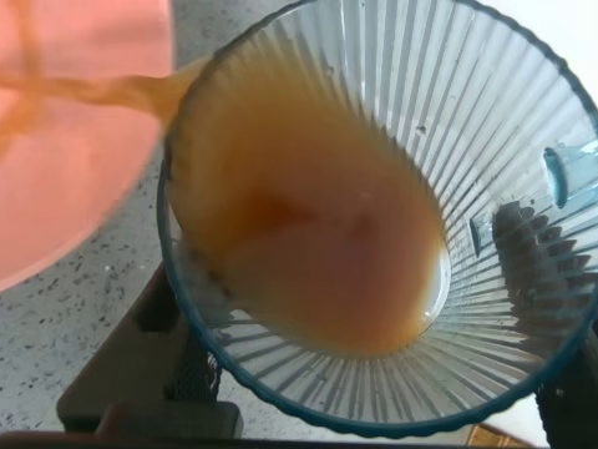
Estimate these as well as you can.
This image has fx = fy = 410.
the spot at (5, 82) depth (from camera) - 6.0 inches
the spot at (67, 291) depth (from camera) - 7.9 inches
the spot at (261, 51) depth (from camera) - 4.0 inches
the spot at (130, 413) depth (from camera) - 2.5 inches
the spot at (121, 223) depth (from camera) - 8.4 inches
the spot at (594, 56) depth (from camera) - 13.1 inches
